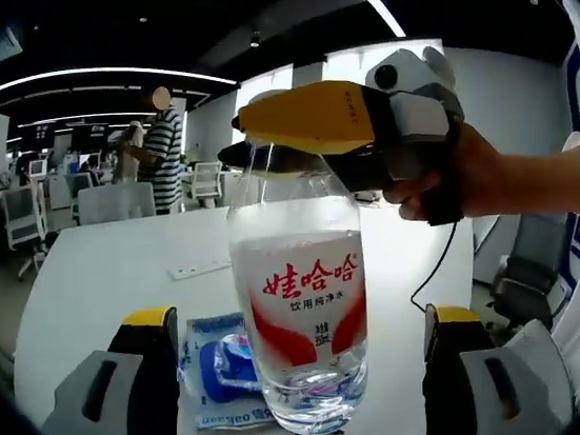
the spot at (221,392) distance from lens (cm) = 20
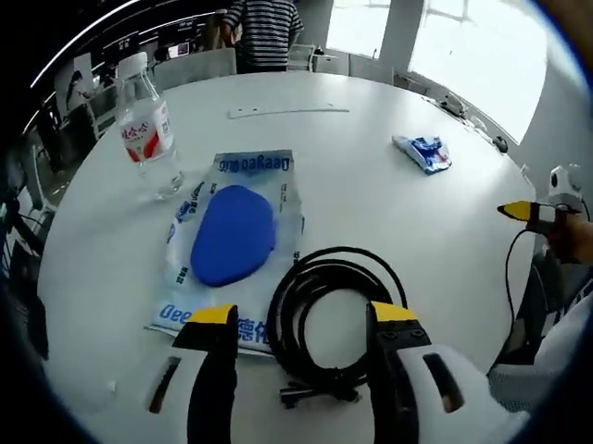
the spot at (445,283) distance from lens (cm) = 16
